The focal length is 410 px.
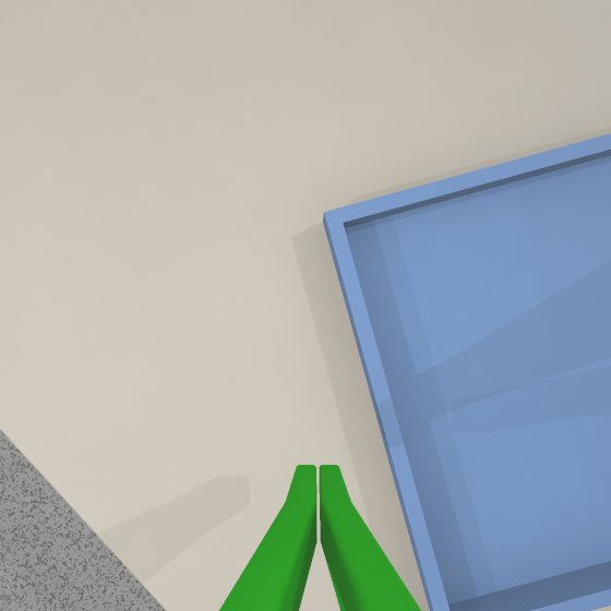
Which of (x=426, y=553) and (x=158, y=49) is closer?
(x=426, y=553)

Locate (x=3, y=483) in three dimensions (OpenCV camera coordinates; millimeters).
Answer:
(-760, 449, 1039)

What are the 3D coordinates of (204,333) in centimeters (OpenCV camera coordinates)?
(-4.5, 1.2, 18.3)

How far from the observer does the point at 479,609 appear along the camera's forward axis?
170mm

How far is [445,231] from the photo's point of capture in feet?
0.591

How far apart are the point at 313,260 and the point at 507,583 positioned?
16.3 cm

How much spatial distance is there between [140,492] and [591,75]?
0.273 m

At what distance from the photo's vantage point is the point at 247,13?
0.186 m

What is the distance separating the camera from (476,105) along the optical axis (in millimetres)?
184

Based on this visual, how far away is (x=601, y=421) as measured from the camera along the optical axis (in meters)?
0.178

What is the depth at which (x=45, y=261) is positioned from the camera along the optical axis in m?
0.185

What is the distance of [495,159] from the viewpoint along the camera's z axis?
7.22 inches

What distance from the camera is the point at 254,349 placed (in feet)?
0.601

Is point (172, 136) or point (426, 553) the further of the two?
point (172, 136)

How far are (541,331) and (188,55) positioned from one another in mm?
199
